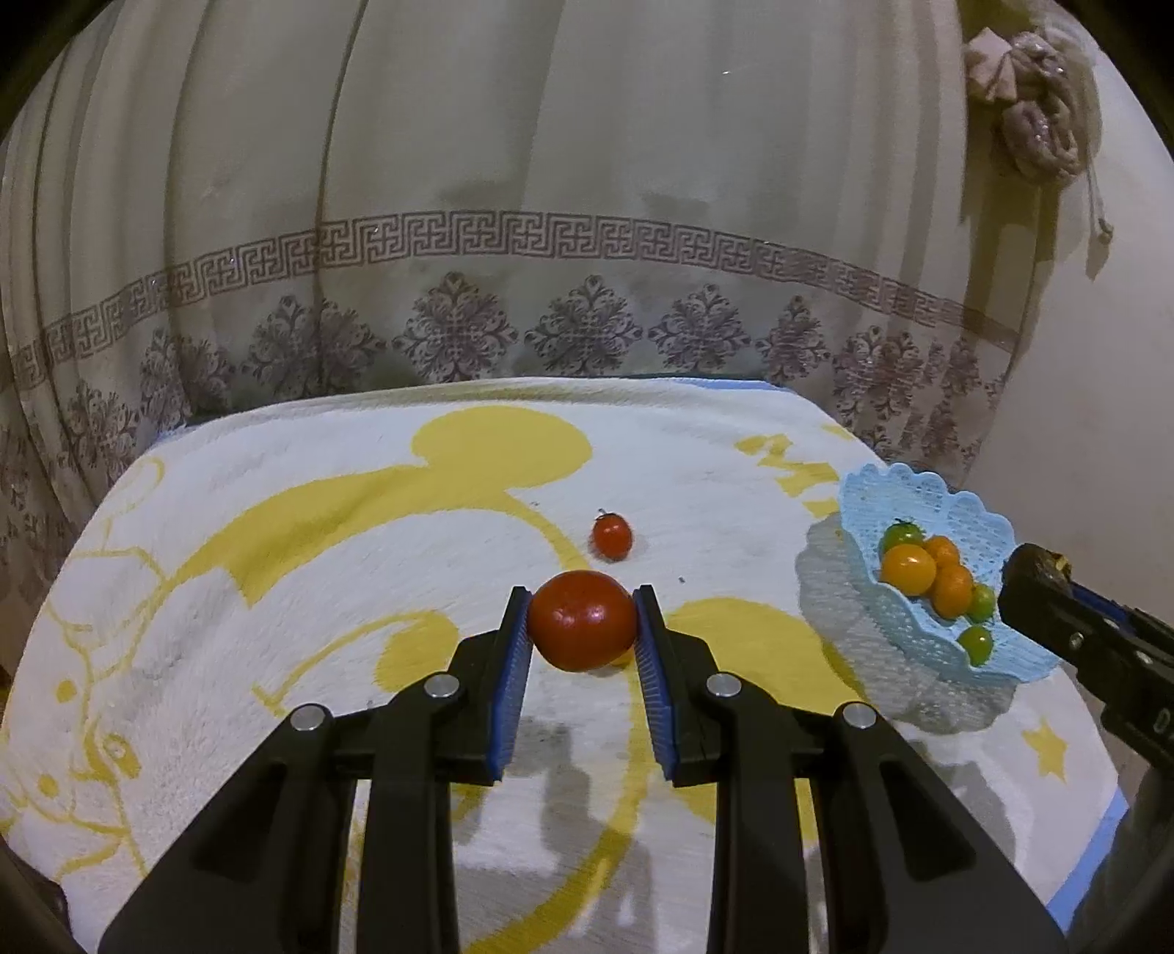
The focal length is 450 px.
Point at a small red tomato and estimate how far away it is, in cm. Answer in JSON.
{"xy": [580, 617], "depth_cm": 10.4}
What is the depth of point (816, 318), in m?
0.57
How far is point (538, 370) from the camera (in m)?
0.53
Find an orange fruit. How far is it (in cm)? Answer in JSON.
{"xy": [907, 568], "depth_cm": 24.2}
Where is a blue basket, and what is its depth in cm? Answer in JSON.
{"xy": [878, 498], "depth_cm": 30.1}
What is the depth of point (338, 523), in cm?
27.6
